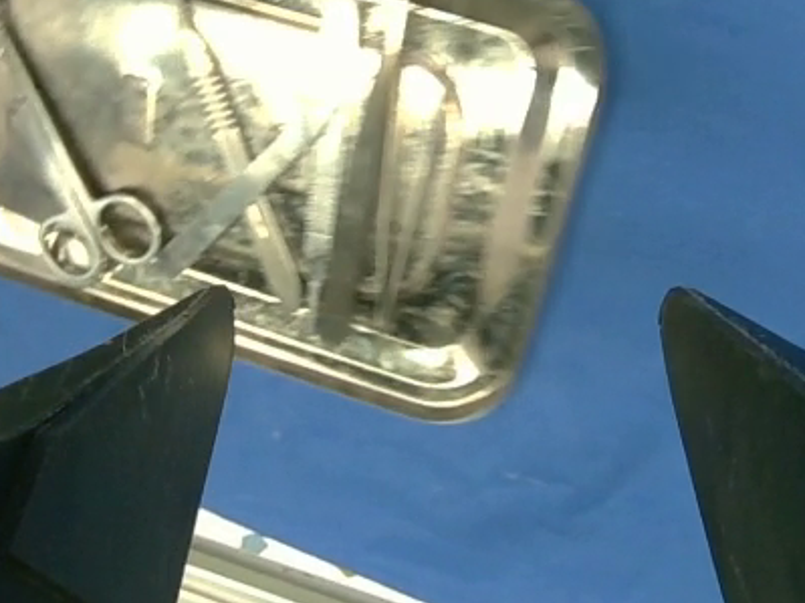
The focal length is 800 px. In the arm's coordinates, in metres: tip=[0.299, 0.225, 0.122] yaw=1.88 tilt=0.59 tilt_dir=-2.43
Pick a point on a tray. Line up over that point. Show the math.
Tray: pixel (354, 93)
Where the gripper would land: (536, 159)
Error right in the image ≈ -0.059 m
Error up in the image ≈ 0.018 m
Image right, in the arm's axes = (cos(yaw), sin(yaw)) = (cos(1.88), sin(1.88)) = (-0.304, 0.953)
Image up, in the arm's axes = (-sin(yaw), cos(yaw)) = (-0.953, -0.304)
Move = error right * image right + error up * image up = -0.059 * (-0.304, 0.953) + 0.018 * (-0.953, -0.304) = (0.001, -0.062) m
Goal = tip + move = (0.299, 0.225) + (0.001, -0.062) = (0.300, 0.163) m
Distance to move = sqrt(0.001^2 + (-0.062)^2) = 0.062 m
Lined up before the move (within 0.02 m)? 0.062 >= 0.02, so no
